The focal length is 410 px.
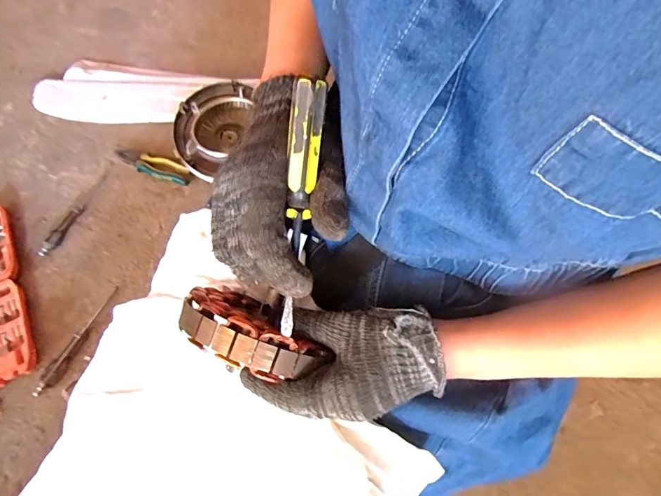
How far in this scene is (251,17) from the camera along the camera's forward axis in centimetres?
115.5

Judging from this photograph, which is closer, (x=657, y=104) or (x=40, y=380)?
(x=657, y=104)

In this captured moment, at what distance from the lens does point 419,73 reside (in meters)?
0.177

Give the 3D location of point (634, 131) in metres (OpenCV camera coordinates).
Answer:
(0.117, -0.045, 0.170)

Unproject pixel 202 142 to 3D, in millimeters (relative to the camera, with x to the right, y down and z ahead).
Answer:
(-282, -230, 886)

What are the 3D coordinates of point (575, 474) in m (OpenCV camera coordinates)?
(0.358, 0.334, 0.639)

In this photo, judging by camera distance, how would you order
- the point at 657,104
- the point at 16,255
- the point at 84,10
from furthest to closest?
1. the point at 84,10
2. the point at 16,255
3. the point at 657,104

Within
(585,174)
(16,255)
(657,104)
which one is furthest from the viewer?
(16,255)

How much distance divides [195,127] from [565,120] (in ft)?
2.637

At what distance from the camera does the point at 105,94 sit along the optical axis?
974 mm

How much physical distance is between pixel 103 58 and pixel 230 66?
0.338m

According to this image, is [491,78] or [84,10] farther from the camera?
[84,10]

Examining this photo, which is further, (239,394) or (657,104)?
(239,394)

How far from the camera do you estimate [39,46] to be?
3.423ft

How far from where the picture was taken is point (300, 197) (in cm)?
25.8

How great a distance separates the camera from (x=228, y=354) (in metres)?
0.289

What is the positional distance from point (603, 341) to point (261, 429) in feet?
0.854

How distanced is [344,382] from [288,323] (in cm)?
5.5

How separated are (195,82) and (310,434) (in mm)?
932

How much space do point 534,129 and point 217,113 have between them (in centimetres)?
80.4

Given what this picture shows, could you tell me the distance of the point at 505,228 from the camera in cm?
22.9

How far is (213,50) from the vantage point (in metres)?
1.067

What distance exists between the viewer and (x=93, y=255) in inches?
30.60
